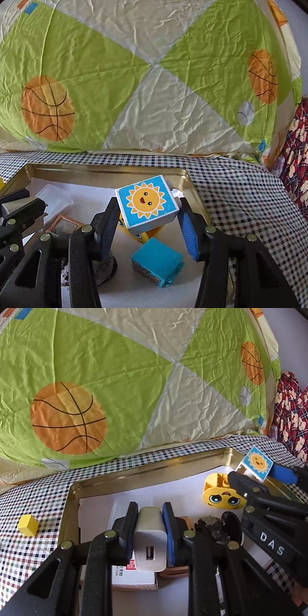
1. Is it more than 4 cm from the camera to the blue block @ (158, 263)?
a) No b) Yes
b) Yes
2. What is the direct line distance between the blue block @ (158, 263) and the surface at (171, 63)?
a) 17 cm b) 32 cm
b) 32 cm
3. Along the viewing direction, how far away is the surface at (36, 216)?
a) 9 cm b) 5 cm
a) 9 cm
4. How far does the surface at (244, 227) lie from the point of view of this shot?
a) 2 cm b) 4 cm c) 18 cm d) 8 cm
c) 18 cm
